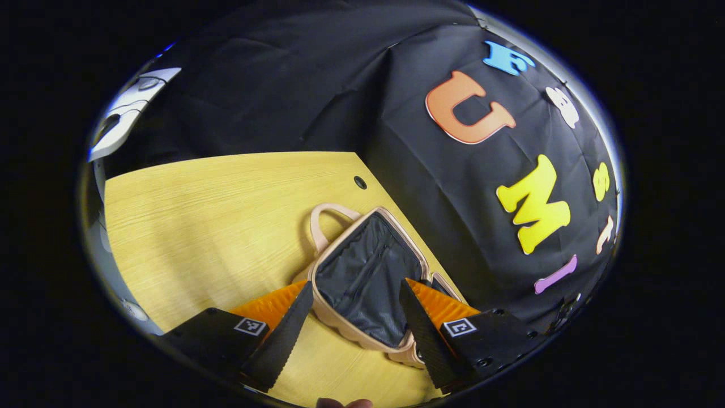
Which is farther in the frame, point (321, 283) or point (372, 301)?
point (372, 301)

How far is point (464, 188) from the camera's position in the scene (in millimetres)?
518

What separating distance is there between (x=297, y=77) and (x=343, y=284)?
0.609 meters

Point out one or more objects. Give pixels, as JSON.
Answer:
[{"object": "white desk", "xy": [122, 116]}]

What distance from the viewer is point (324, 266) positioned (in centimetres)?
19.7

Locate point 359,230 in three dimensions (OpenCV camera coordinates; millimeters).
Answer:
(-4, 46, 287)

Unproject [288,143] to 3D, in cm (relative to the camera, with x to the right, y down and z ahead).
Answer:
(-27.7, -26.8, 60.4)

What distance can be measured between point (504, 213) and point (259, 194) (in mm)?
691

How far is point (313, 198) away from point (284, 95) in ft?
1.390

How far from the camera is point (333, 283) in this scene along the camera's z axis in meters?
0.195

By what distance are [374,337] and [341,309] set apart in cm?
6.9

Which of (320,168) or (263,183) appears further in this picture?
(320,168)

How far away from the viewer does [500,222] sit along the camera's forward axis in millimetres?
492

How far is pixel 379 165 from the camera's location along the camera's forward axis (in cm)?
60.4

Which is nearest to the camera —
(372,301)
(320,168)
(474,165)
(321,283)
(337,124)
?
(321,283)

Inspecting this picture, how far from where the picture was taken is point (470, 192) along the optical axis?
1.686 feet

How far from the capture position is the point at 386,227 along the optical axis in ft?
1.244

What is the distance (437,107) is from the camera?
0.462 meters
